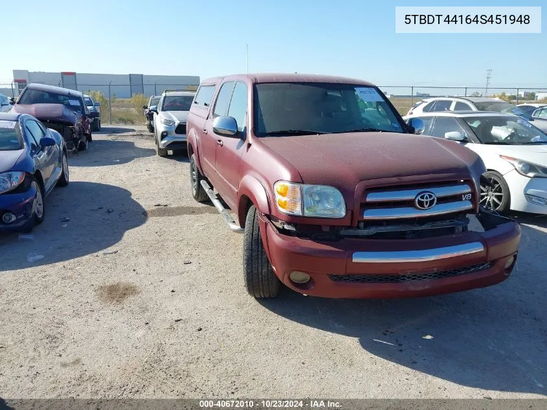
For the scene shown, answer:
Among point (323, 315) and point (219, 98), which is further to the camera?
point (219, 98)

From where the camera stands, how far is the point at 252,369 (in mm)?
3078

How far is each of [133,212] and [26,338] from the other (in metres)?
3.55

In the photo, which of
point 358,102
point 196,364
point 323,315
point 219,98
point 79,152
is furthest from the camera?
point 79,152

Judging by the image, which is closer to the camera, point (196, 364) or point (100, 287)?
point (196, 364)

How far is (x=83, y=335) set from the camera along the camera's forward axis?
3486 mm

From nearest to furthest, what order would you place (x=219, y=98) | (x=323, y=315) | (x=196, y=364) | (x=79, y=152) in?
(x=196, y=364) < (x=323, y=315) < (x=219, y=98) < (x=79, y=152)

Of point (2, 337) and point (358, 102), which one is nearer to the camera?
point (2, 337)

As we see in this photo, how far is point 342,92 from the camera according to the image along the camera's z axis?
191 inches

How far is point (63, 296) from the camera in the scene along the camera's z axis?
162 inches

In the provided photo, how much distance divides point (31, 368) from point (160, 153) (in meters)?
9.54

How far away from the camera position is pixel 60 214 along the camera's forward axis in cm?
679

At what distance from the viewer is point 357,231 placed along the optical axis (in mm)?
3271

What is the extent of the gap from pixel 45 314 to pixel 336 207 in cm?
260

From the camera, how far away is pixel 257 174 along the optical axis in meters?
3.77

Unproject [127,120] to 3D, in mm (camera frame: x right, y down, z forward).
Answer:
(-8937, -5181, 27562)

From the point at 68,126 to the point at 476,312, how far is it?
441 inches

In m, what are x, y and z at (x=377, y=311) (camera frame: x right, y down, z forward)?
(0.90, 0.91, 3.89)

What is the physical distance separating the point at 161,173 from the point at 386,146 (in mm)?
7073

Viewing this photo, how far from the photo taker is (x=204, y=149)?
20.2ft

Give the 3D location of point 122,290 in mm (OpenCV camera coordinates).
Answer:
(-1423, 806, 4258)

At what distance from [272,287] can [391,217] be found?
1.21 meters

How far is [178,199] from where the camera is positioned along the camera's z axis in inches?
303
